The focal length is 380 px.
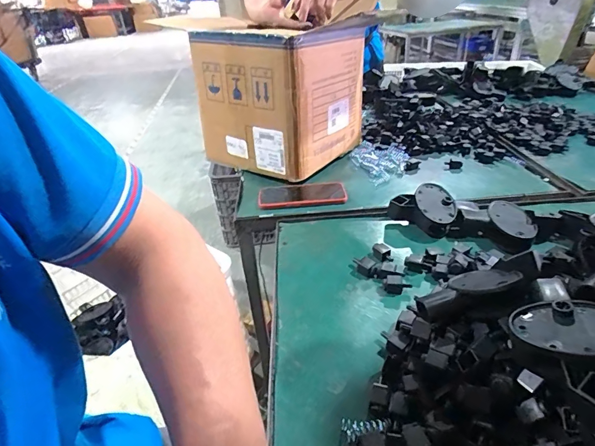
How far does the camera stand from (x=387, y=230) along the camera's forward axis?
616 millimetres

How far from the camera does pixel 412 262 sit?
520 mm

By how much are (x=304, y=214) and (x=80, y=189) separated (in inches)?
17.95

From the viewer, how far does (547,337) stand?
29.4cm

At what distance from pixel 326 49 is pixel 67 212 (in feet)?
1.92

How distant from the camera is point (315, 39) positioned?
0.67 metres

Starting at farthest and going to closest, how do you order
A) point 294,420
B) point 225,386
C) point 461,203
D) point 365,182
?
point 365,182, point 461,203, point 294,420, point 225,386

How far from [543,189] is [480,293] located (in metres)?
0.43

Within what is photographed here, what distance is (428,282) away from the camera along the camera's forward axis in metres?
0.50

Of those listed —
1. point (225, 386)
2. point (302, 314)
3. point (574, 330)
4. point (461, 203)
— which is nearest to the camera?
point (225, 386)

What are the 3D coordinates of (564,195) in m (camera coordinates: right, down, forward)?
(0.465, -0.048, 0.634)

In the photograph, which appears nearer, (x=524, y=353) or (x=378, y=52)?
(x=524, y=353)

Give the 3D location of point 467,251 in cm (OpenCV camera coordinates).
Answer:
(24.1, 4.1, 52.5)

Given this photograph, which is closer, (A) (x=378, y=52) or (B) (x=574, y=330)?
(B) (x=574, y=330)

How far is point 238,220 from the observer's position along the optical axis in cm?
67.3

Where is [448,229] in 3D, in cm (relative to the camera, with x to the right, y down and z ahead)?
(24.5, 1.0, 60.1)

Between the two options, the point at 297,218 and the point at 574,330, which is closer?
the point at 574,330

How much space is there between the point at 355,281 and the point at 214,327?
0.30 metres

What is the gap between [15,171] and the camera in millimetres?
213

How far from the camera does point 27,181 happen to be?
21.6cm

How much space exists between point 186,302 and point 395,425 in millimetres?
223

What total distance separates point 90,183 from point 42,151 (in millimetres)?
28

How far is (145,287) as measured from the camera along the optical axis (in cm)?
25.4
